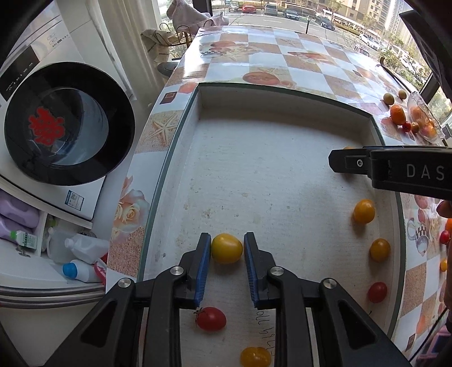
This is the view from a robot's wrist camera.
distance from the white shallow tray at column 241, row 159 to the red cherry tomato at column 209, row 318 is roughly 13.5 centimetres
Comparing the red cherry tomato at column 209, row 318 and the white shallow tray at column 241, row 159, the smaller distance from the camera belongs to the red cherry tomato.
